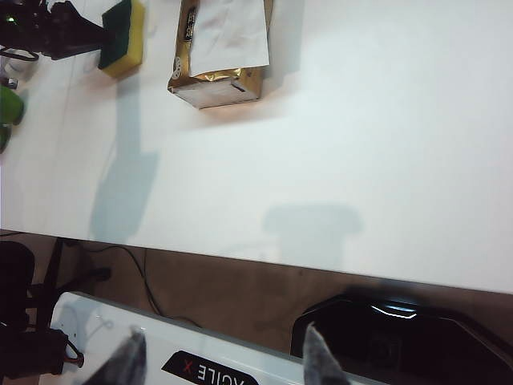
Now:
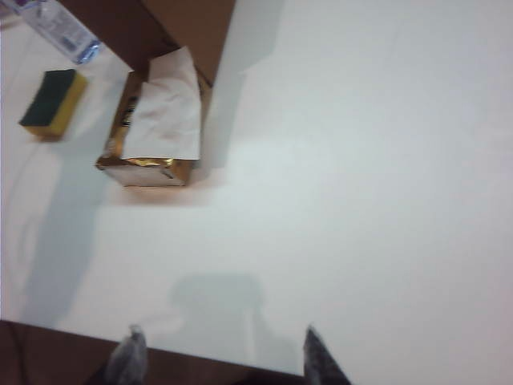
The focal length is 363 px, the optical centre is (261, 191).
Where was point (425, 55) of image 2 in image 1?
out of view
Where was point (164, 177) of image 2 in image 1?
[236, 91]
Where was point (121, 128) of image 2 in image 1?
[185, 44]
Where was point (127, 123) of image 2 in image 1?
[191, 37]
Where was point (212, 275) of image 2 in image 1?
[298, 188]
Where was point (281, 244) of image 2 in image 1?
[372, 146]
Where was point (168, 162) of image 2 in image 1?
[237, 72]
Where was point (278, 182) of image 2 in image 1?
[363, 76]
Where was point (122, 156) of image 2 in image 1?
[190, 74]
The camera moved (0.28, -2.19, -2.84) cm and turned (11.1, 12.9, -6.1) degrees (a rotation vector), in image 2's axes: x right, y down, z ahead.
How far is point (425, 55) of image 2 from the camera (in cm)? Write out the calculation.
Match in image 1: out of view, so can't triangulate
Depth by eye: about 38.1 cm
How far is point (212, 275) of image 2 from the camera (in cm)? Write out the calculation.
Match in image 1: (298, 188)
Lens distortion: small
With the camera's turn undone = (298, 188) rotated by (-11.1, -12.9, 6.1) degrees = (212, 259)
Disparity in y = 259 - 275 = -16 px
Pixels from centre = 259 - 191 = 68 px
Depth = (focal length * move down - pixels from centre * move ahead) / disparity = (363 * (-2.19) - 68 * (-2.84)) / (-16) = (-794.97 - (-193.12)) / (-16) = -601.85 / (-16) = 37.6 cm
